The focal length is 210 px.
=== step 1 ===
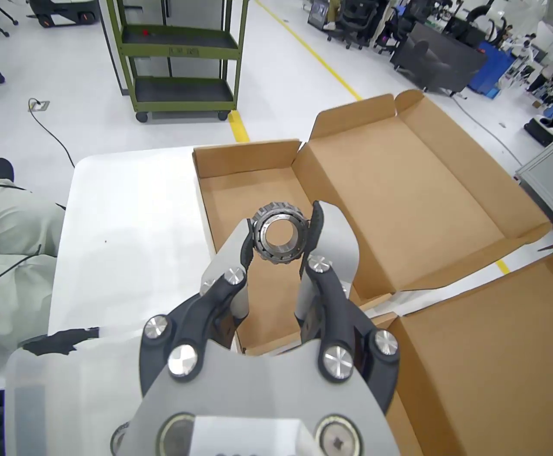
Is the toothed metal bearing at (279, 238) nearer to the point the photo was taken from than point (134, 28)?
yep

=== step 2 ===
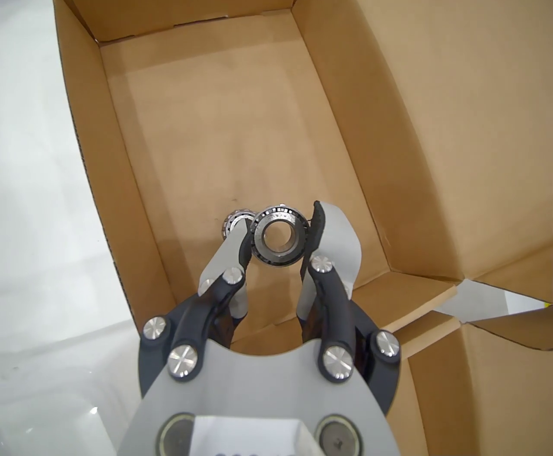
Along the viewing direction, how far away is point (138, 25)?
17.4 cm

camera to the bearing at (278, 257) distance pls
12.1 cm

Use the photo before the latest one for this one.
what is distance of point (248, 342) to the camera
26.7 cm

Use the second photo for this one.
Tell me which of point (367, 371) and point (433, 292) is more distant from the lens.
point (433, 292)

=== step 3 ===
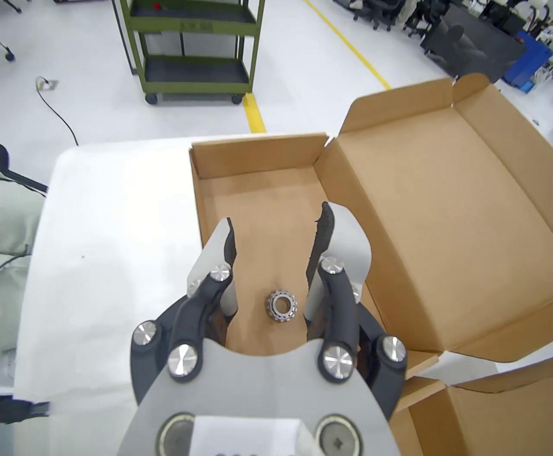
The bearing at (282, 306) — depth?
25.1 cm

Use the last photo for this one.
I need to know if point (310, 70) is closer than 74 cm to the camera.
nope

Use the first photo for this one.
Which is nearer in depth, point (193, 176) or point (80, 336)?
point (80, 336)

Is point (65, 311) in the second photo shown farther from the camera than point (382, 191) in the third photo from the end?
nope

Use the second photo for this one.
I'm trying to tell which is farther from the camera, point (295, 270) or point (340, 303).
point (295, 270)

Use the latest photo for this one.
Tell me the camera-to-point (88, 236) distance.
26.6 cm

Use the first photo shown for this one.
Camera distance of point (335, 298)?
7.3 cm

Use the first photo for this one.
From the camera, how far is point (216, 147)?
35.5 cm

